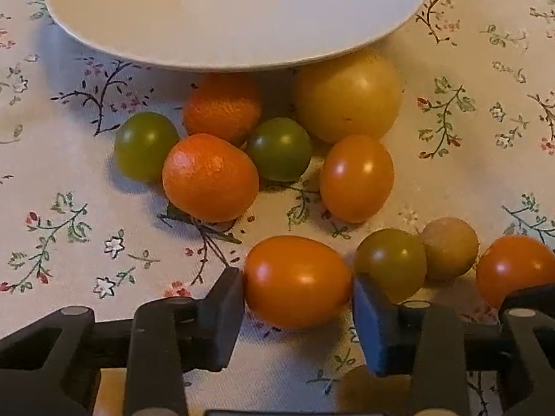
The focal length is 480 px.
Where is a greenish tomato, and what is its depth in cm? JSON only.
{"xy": [145, 139], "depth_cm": 18.7}
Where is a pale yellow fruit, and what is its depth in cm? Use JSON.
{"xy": [452, 243], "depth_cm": 17.7}
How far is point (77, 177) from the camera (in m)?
0.198
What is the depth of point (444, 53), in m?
0.265
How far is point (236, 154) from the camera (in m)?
0.180
